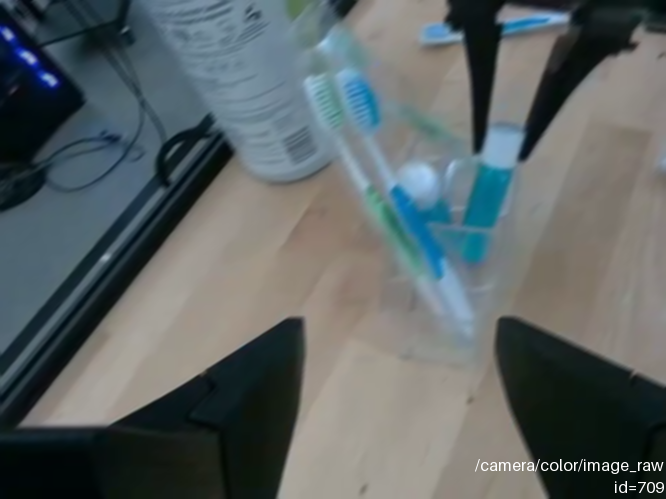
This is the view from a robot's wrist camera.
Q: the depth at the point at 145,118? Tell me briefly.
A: Estimated at 2020 mm.
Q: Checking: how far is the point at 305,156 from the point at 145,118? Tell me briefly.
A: Best guess: 1882 mm.
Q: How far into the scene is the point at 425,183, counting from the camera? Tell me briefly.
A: Maybe 251 mm.
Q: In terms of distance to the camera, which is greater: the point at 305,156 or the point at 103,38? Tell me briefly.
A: The point at 103,38 is the more distant one.
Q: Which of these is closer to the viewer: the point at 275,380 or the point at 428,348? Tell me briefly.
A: The point at 275,380 is closest.
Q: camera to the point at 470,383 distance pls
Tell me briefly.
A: I'd say 282 mm.
